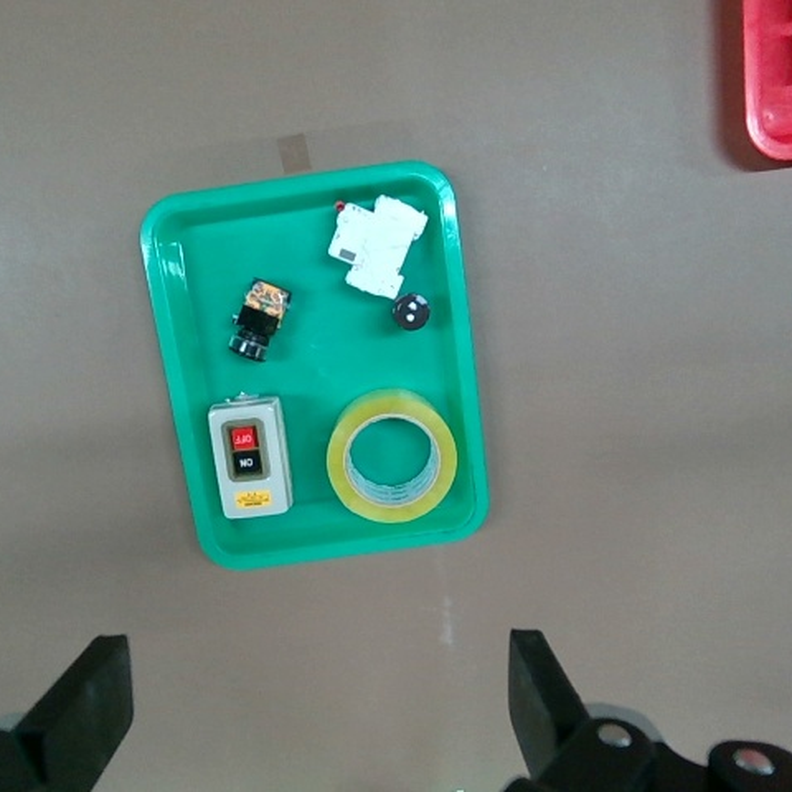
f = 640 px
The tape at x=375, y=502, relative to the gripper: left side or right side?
right
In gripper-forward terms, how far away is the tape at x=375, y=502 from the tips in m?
0.385 m
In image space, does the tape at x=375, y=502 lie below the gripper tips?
no
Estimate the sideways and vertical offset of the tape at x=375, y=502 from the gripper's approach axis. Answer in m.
right 0.020 m, down 0.058 m
